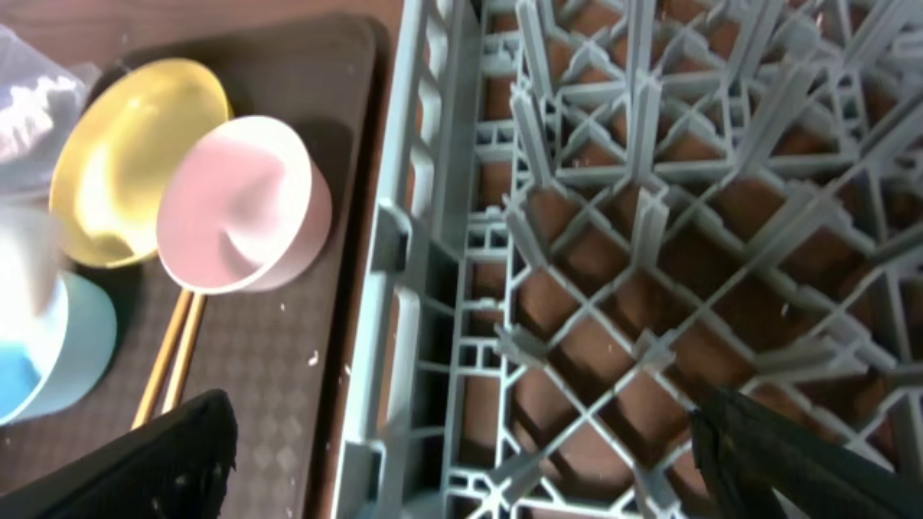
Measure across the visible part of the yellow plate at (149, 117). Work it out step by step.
True size: about 18.7 cm
Edge pixels: (76, 261), (186, 60)
Size in the image = sqrt((186 - 76)^2 + (261 - 60)^2) = 229 px
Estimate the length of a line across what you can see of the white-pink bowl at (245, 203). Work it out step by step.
True size: about 11.5 cm
Edge pixels: (161, 210), (329, 198)
Size in the image = sqrt((329 - 161)^2 + (210 - 198)^2) = 168 px
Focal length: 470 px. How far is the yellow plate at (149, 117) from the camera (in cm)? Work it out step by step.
Depth = focal length * true size / size in the image = 470 * 18.7 / 229 = 38.4 cm
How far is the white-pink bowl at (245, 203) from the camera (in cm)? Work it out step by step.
Depth = focal length * true size / size in the image = 470 * 11.5 / 168 = 32.2 cm
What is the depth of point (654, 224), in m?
0.19
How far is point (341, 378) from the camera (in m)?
0.29
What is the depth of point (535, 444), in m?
0.25
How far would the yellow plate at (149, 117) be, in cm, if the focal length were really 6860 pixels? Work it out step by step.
Depth = focal length * true size / size in the image = 6860 * 18.7 / 229 = 560.2 cm
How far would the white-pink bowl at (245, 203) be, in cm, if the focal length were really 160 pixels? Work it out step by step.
Depth = focal length * true size / size in the image = 160 * 11.5 / 168 = 11.0 cm
